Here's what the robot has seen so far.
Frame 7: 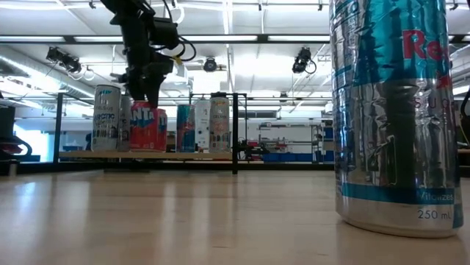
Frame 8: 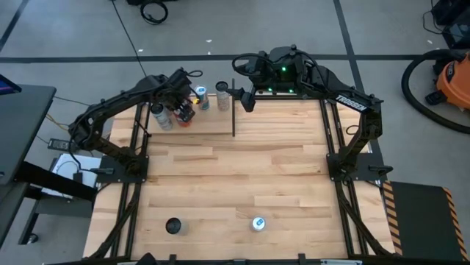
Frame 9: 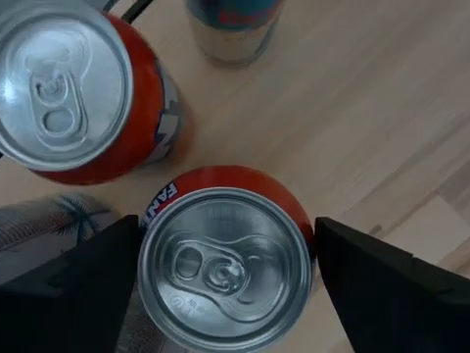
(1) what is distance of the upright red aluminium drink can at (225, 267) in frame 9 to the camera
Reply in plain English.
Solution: Maybe 8.9cm.
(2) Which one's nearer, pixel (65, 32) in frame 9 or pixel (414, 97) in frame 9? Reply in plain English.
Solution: Pixel (65, 32) in frame 9.
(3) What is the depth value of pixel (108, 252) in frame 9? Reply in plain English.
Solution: It's 7.1cm away.
